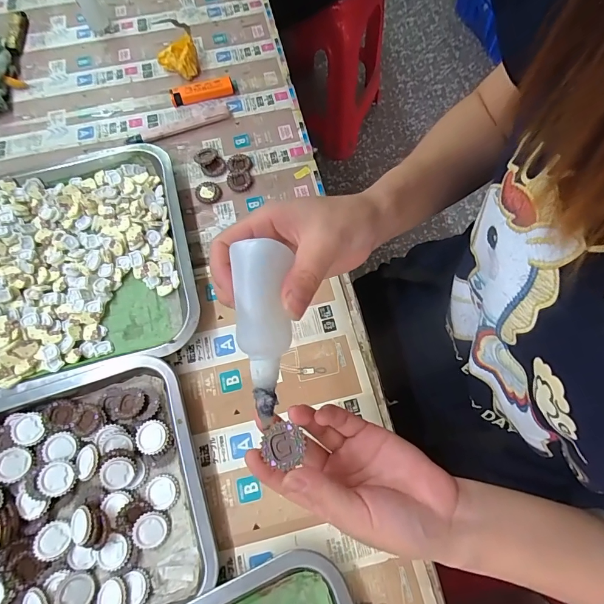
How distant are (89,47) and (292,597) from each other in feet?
2.299

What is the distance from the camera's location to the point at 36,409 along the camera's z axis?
34.4cm

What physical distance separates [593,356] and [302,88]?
1706mm

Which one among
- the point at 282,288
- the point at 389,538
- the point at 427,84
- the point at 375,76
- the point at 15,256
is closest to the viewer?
the point at 282,288

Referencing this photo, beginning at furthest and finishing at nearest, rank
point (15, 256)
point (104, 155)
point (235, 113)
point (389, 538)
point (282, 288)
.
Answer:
point (235, 113) > point (104, 155) > point (15, 256) > point (389, 538) > point (282, 288)

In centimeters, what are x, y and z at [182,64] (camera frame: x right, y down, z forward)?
(-15.5, -30.9, 48.9)

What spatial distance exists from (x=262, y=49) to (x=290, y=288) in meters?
0.484

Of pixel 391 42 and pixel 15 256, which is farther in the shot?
pixel 391 42

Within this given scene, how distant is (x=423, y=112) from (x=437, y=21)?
525 mm

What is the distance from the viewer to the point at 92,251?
1.333ft

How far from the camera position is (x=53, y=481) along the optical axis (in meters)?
0.310

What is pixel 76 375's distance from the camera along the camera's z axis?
0.344 m

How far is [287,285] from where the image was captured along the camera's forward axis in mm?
198

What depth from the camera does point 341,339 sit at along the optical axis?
14.79 inches

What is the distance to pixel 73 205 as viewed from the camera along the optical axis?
422 millimetres

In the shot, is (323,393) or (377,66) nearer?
(323,393)

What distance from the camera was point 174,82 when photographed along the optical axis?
1.650ft

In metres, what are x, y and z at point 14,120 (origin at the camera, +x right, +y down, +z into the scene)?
(-0.367, -0.232, 0.482)

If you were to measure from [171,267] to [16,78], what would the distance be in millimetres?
373

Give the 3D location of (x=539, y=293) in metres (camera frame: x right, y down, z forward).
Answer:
(0.118, -0.004, 0.188)

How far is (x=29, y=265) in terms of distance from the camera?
390 mm

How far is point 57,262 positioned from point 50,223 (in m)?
0.052

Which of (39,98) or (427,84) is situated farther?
(427,84)
